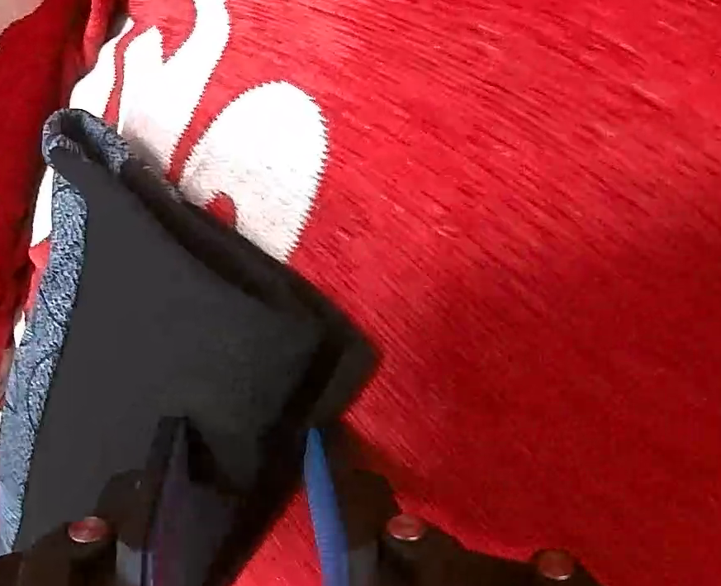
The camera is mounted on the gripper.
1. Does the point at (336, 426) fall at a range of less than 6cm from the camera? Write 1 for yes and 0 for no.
0
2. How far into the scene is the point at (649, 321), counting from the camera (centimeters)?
That's 8.5cm.
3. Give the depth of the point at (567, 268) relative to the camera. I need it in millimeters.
Depth: 93mm.
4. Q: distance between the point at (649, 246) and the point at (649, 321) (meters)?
Around 0.014m, point to point.
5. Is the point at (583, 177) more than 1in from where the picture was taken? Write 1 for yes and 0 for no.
1
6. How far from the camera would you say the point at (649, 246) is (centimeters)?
The point at (649, 246) sits about 8.4cm away.
